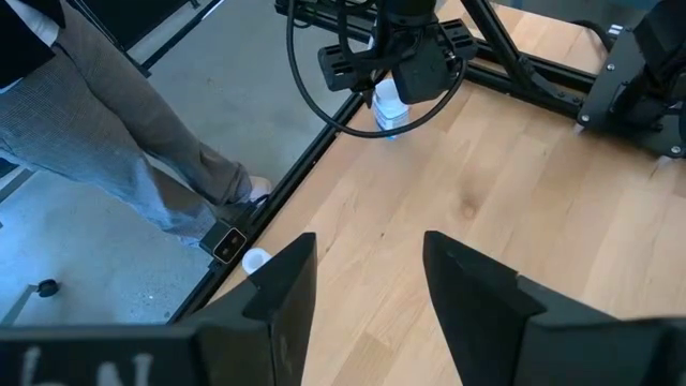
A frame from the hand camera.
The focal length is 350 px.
Prompt: Is the white bottle at (391, 110) on the gripper's right or left side?
Response: Right

Prompt: Given the gripper's current pointing direction, how far ahead of the fingertips is the white bottle at (391, 110)?
Response: About 39.0 centimetres

